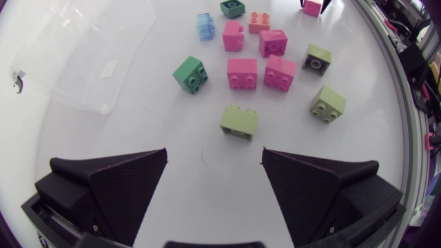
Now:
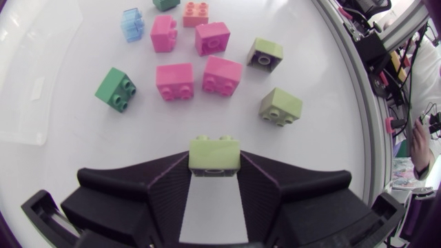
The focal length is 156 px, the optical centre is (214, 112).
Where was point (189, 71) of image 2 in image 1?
[254, 64]
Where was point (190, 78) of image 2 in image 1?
[255, 70]
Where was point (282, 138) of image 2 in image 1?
[327, 135]
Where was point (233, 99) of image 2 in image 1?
[288, 96]
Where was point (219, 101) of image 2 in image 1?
[277, 95]
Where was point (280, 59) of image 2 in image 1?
[329, 63]
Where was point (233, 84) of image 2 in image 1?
[289, 79]
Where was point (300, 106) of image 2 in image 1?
[343, 103]
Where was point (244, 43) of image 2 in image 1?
[300, 50]
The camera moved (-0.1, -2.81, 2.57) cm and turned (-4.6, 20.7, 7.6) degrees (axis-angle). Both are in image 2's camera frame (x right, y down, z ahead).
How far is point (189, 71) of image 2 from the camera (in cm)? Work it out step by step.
Same point in image 1: (254, 64)
Lens distortion: small
Corrected for the turn = (254, 64) rotated by (4.6, -20.7, -7.6) degrees = (190, 50)
Disparity in y = 50 - 71 = -21 px
Pixels from centre = 50 - 112 = -62 px
Depth = (focal length * move down - pixels from centre * move ahead) / disparity = (156 * (-2.81) - (-62) * 2.57) / (-21) = (-438.36 - (-159.34)) / (-21) = -279.02 / (-21) = 13.3 cm
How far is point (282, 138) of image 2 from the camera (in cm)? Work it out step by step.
Same point in image 1: (327, 135)
Lens distortion: too large to triangulate
Depth by eye: about 15.1 cm
